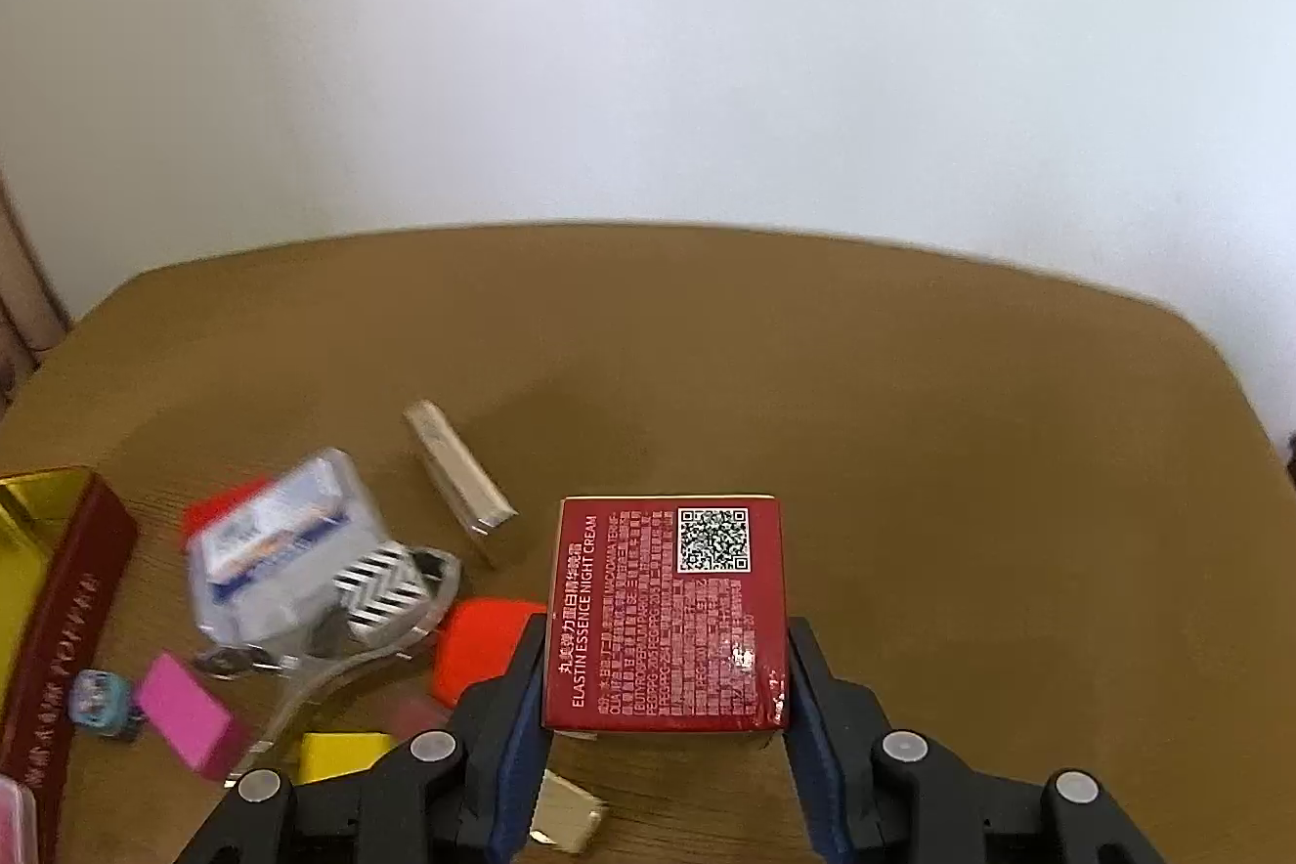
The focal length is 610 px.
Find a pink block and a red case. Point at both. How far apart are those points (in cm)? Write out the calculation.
Pink block: at (195, 725), depth ≈ 15.8 cm
Red case: at (663, 636), depth ≈ 10.3 cm
Difference in the image plane ≈ 19.1 cm
Depth difference = 15.8 - 10.3 = 5.5 cm
Total distance = √(difference in the image plane² + depth difference²) = √(19.1² + 5.5²) = 19.9 cm
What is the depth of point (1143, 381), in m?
0.291
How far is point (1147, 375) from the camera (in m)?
0.293
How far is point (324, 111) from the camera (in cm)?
39.2
